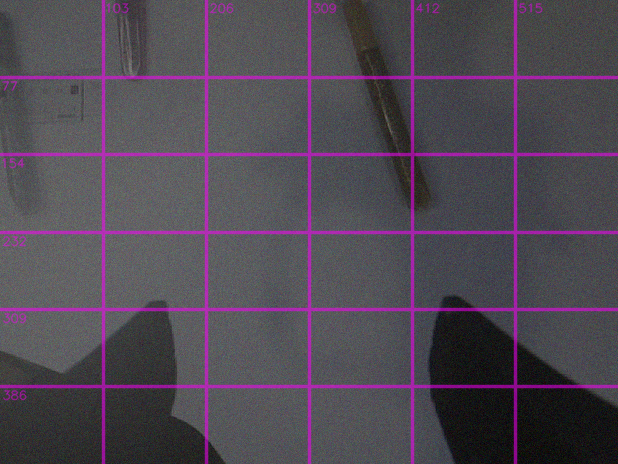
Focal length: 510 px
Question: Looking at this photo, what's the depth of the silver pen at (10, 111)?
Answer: It's 12.3 in away.

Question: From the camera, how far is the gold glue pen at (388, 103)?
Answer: Roughly 11.5 in from the viewpoint.

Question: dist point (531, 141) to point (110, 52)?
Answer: I get 10.3 in.

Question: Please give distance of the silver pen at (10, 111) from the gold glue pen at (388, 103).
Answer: About 9.0 in apart.

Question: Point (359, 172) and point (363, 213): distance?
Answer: About 1.0 in, straight-line.

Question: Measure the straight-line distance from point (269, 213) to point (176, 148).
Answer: That's roughly 2.8 in.

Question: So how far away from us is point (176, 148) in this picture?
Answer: Looks like 12.5 in.

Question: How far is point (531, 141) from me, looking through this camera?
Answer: Roughly 11.7 in from the viewpoint.

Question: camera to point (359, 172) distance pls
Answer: About 12.1 in.

